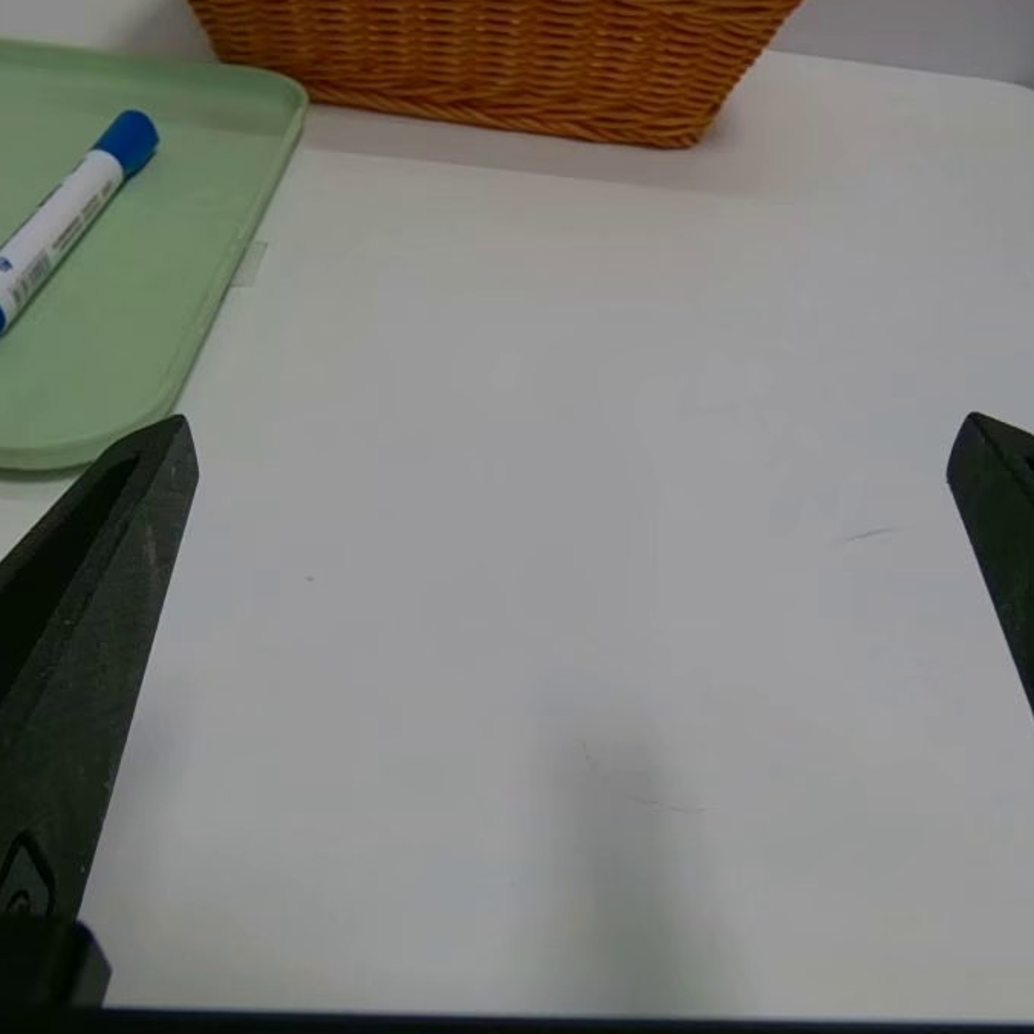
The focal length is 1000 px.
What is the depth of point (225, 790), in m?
0.20
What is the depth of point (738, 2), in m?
0.39
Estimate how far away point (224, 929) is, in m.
0.18
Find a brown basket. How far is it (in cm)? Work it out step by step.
Location: (560, 34)
Endpoints: (211, 39), (768, 39)
Apparent span = 768 - 211 = 557 px
Real span ~ 24.1 cm
Distance = focal length * real span / apparent span = 1000 * 24.1 / 557 = 43.3 cm
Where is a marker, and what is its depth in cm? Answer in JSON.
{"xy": [29, 256], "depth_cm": 30.8}
